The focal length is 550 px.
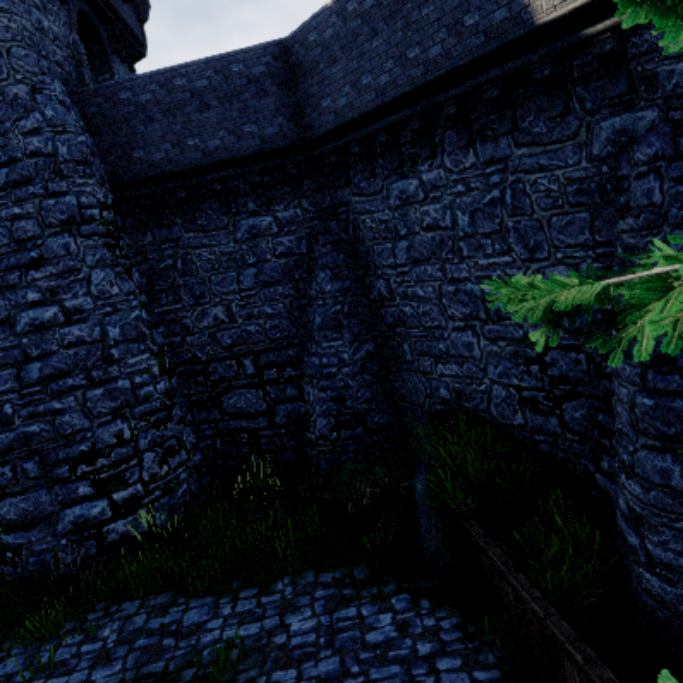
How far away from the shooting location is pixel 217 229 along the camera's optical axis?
14478 millimetres

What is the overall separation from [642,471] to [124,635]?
822 cm

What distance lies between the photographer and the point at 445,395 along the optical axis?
1214cm

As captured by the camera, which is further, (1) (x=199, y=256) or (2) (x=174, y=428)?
(1) (x=199, y=256)

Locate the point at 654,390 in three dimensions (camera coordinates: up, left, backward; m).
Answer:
(-0.58, -3.97, -6.79)

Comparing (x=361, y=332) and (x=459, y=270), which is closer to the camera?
(x=459, y=270)

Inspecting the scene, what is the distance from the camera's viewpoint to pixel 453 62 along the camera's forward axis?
8.66 metres

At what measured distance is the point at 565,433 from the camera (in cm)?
973

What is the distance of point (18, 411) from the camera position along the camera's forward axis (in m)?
12.2

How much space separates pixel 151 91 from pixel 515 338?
10.7m

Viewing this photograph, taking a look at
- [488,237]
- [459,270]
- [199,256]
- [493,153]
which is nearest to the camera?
[493,153]

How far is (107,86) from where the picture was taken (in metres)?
13.7

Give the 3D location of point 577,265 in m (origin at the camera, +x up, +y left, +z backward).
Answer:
(1.26, -3.82, -8.49)

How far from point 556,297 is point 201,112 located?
13.1 m

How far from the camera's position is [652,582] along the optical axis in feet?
23.6

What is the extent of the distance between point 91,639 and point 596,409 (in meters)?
8.86

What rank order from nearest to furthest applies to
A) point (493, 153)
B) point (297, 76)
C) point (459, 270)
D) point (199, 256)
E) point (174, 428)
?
point (493, 153) → point (459, 270) → point (297, 76) → point (174, 428) → point (199, 256)

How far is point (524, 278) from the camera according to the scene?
8.82 ft

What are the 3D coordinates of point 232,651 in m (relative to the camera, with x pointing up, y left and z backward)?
(-4.27, 1.48, -8.69)

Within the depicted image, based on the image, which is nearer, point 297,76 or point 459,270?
point 459,270

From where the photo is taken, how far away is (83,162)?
12481 mm

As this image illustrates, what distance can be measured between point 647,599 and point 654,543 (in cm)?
87

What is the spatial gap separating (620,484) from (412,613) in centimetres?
349
